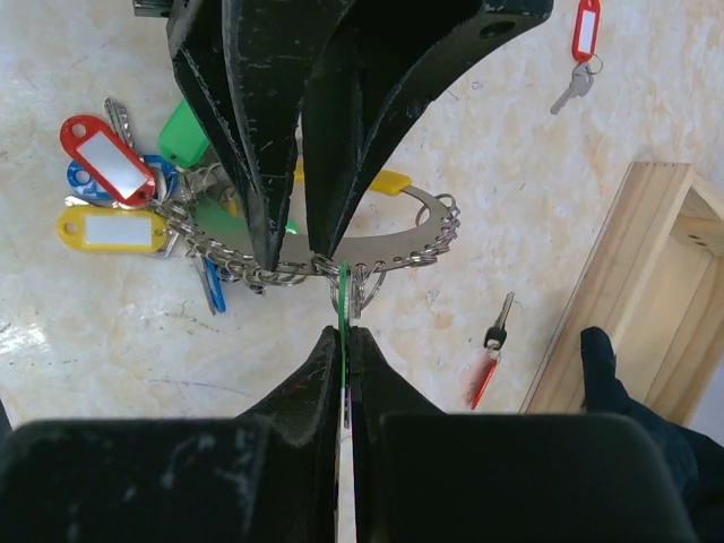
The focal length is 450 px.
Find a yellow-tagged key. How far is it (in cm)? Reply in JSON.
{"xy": [88, 229], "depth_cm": 21.6}
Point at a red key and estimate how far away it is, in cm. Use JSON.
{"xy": [88, 140], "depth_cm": 20.5}
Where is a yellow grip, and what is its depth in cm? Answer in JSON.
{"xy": [390, 183], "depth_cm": 25.1}
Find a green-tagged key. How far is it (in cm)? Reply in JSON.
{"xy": [182, 138], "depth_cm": 21.9}
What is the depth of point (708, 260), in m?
0.52
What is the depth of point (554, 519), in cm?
3.0
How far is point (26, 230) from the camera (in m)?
0.21
